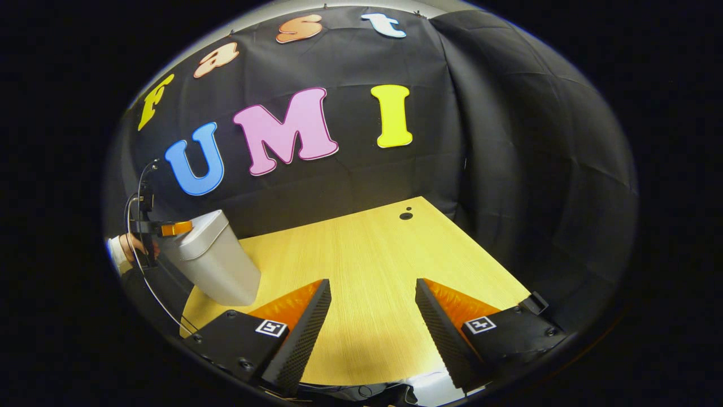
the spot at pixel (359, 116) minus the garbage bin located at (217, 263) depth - 25 cm
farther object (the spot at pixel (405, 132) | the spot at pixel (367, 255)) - The spot at pixel (405, 132)
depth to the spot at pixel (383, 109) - 56 cm
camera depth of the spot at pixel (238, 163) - 54 cm
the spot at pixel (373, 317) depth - 32 cm
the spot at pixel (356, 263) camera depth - 51 cm
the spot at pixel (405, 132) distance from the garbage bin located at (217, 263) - 77 cm
